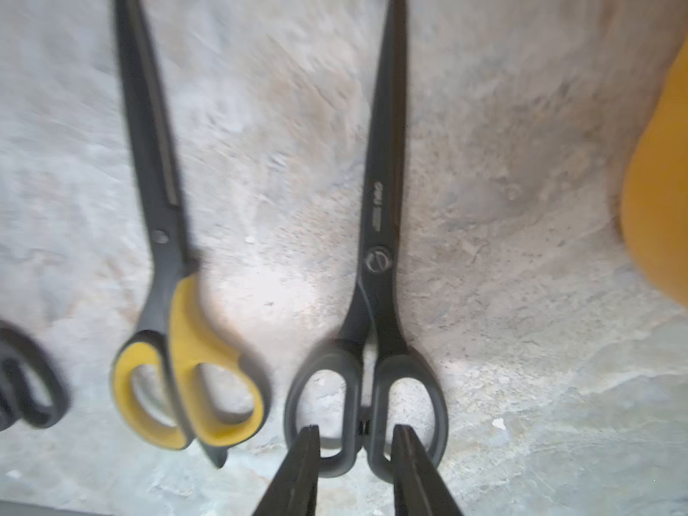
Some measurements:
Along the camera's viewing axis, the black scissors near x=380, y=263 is 108 mm out.
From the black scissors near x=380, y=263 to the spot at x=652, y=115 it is 94 mm.
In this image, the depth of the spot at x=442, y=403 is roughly 121 mm.
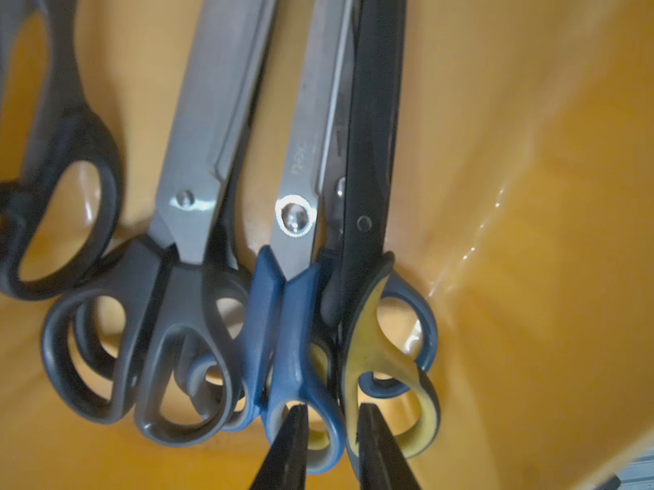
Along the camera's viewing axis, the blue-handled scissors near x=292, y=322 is 87 mm out.
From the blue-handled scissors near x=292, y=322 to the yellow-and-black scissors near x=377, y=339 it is 30 mm.
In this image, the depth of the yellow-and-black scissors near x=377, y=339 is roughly 93 mm.
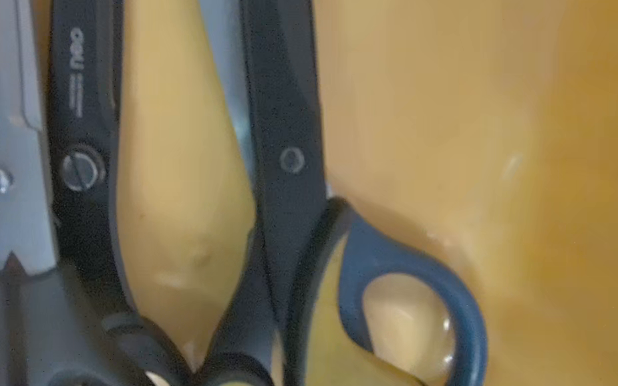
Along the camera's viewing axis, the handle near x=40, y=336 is 78 mm out.
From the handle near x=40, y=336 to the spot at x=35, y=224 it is 21 mm.
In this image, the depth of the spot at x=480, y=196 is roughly 127 mm.
